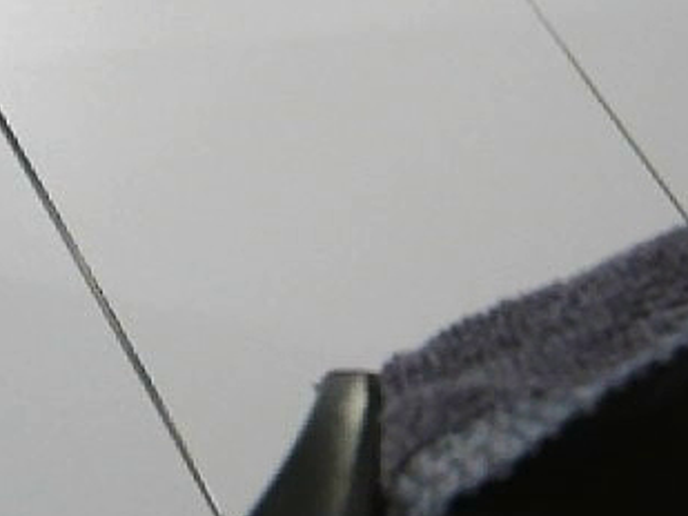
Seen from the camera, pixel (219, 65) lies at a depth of 888 millimetres.
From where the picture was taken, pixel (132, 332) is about 859 millimetres away.
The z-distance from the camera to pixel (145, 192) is 873 millimetres.
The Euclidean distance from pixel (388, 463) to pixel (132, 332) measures 778 millimetres.
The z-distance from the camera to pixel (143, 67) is 886 millimetres.
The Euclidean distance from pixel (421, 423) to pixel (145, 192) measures 790 millimetres.
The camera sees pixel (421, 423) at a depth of 103 millimetres.
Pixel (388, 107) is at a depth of 884 millimetres.
